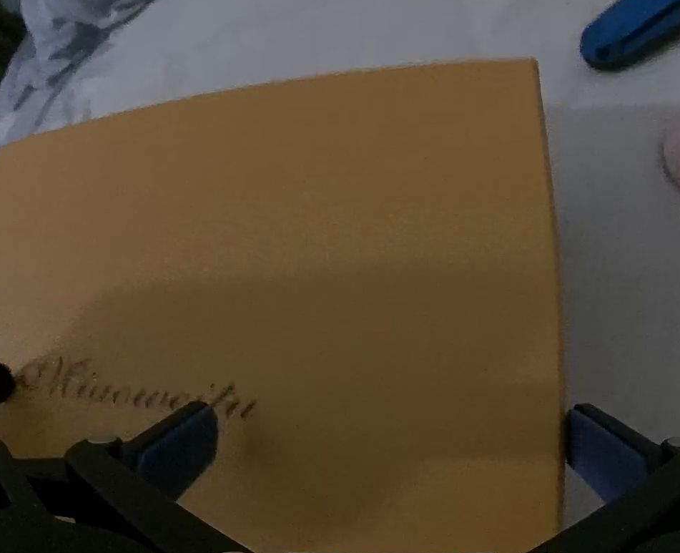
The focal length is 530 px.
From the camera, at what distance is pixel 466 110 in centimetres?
15.8

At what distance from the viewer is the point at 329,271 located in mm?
149

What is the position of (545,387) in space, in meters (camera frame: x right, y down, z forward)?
(0.048, 0.026, 0.120)

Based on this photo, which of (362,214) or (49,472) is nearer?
(49,472)

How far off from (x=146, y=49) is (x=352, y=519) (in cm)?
64.2

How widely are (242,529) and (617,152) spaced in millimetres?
272

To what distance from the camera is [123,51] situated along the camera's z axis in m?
0.64

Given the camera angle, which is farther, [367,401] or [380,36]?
[380,36]

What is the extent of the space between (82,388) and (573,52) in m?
0.34

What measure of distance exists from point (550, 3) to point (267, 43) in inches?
10.28

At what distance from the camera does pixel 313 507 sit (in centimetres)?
12.6

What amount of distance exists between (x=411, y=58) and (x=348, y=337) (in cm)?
30.5

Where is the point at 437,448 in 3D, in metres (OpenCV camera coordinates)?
(0.022, 0.040, 0.120)

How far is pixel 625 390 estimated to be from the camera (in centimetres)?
22.1

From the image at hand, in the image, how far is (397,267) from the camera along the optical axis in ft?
0.47

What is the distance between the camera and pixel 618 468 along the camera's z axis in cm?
9.3

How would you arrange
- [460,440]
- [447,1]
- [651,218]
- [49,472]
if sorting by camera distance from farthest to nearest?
[447,1] → [651,218] → [460,440] → [49,472]

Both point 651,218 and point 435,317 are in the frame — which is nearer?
point 435,317

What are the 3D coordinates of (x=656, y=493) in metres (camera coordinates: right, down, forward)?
(0.046, 0.032, 0.064)

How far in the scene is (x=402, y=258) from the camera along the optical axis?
0.471 ft

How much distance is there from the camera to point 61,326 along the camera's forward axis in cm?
17.5

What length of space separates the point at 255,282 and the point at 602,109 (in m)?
0.25

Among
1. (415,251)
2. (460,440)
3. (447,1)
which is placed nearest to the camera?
(460,440)
